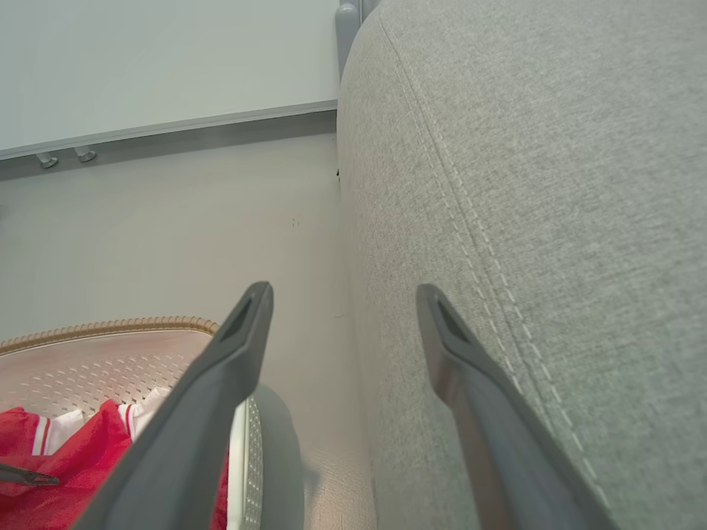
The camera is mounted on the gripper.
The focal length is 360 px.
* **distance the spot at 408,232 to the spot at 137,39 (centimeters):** 66.1
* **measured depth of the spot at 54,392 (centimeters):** 35.9
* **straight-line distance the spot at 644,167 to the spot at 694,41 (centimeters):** 9.4
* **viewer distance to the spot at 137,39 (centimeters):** 56.7
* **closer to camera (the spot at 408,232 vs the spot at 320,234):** spot at 408,232
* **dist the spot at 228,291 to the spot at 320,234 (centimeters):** 16.8
